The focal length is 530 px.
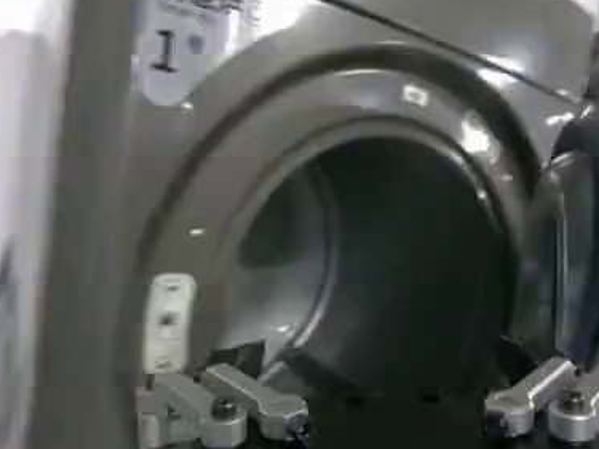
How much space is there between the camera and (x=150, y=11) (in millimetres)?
422

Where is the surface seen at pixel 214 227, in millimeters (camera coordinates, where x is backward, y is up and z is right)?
(-475, -3, -73)

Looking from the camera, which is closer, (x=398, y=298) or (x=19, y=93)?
(x=398, y=298)

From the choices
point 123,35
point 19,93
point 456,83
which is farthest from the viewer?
point 19,93

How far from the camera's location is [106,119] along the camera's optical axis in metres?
0.426

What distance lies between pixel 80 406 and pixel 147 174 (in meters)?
0.190

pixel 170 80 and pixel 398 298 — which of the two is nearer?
pixel 170 80

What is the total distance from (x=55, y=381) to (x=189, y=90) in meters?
0.253

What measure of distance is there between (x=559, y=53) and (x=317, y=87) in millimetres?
390

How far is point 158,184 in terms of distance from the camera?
17.41 inches

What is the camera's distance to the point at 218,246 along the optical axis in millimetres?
479

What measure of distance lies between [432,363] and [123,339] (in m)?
0.409

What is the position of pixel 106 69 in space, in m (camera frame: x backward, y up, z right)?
(-0.425, 0.119, -0.147)

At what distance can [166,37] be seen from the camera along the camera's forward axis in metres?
0.429

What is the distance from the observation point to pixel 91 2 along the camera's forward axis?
0.426 m

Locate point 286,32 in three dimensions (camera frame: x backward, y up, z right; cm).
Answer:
(-47.7, 17.2, -1.0)

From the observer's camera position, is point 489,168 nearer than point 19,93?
Yes

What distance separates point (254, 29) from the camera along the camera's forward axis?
46.3 centimetres

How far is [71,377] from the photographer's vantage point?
0.434 metres

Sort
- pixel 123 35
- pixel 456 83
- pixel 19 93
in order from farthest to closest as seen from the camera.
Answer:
pixel 19 93 > pixel 456 83 > pixel 123 35

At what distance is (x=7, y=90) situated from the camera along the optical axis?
1.017 meters

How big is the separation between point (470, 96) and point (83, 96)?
0.414 m

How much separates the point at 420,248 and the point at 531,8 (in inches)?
13.24
